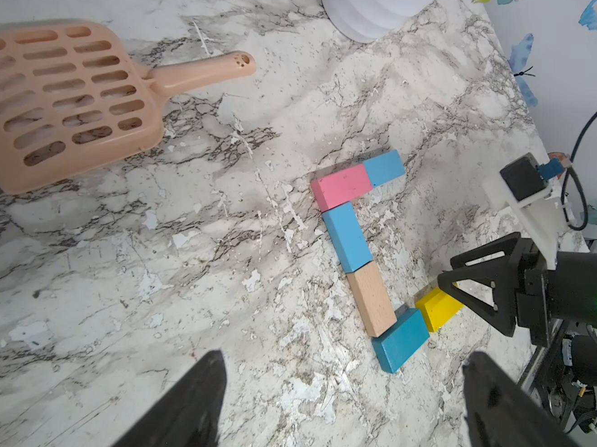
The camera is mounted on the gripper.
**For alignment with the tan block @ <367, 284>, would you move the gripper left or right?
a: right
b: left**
a

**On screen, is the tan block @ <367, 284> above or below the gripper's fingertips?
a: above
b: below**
a

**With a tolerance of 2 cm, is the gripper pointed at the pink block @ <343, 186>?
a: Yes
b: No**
b

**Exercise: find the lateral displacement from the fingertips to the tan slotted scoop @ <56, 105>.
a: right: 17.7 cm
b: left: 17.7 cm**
b

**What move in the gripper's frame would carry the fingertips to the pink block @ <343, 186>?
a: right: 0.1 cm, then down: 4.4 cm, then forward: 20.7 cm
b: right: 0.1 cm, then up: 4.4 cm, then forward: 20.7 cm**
a

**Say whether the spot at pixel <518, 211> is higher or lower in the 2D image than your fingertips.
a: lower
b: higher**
b

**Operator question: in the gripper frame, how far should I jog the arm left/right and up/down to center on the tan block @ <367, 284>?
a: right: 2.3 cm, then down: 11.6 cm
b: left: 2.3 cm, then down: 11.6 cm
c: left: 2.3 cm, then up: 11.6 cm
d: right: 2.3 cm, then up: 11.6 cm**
a

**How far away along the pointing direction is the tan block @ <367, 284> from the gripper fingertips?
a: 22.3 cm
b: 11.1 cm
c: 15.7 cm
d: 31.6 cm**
c

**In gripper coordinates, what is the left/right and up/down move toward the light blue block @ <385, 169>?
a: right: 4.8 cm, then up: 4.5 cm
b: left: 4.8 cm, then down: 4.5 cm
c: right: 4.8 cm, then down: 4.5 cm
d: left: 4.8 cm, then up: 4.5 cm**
c

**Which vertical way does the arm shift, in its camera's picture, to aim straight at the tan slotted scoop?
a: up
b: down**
a

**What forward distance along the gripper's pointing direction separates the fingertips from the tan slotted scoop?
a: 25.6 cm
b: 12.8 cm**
b

